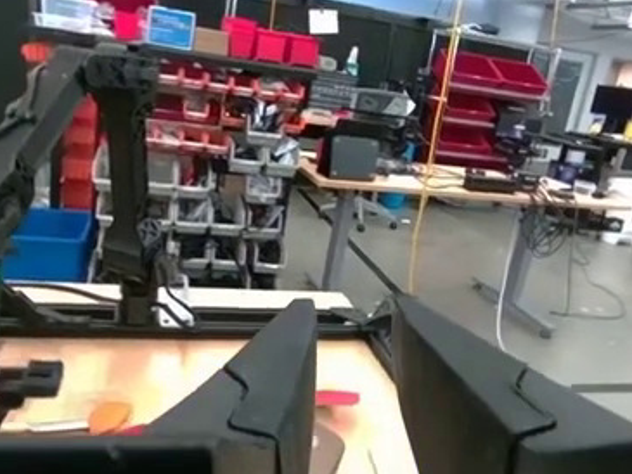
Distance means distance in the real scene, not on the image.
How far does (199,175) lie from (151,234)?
1.802 meters

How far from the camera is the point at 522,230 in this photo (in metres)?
3.330

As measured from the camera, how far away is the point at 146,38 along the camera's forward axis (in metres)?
2.243

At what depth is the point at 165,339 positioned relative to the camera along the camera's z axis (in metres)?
0.842

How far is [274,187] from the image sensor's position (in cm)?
260.8

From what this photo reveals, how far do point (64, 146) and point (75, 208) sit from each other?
0.310 metres

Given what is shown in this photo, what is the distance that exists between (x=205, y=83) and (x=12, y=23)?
8.723ft

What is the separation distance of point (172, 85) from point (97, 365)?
1.761 meters

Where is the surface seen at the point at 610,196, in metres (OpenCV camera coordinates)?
(1.747, -0.243, 3.375)

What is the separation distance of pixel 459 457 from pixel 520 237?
3486mm

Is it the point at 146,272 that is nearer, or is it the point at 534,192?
the point at 146,272

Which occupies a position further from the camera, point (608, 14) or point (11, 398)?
point (608, 14)

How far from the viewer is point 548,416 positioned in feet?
0.205

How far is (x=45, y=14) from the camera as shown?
8.151 ft

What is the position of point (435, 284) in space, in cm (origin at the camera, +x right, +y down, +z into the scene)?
(80.2, 32.1, 382.7)

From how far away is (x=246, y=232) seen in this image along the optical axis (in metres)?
2.651

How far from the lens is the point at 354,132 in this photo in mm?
2638

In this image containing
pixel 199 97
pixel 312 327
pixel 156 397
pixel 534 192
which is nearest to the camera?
pixel 312 327

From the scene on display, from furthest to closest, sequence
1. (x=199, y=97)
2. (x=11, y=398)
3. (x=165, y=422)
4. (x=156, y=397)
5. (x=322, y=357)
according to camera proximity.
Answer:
(x=199, y=97)
(x=322, y=357)
(x=156, y=397)
(x=11, y=398)
(x=165, y=422)

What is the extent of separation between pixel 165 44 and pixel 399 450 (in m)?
2.029

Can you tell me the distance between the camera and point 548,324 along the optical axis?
10.775 ft

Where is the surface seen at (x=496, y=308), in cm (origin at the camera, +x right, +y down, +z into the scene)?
(112.3, 44.9, 355.3)

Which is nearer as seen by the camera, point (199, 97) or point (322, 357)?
point (322, 357)
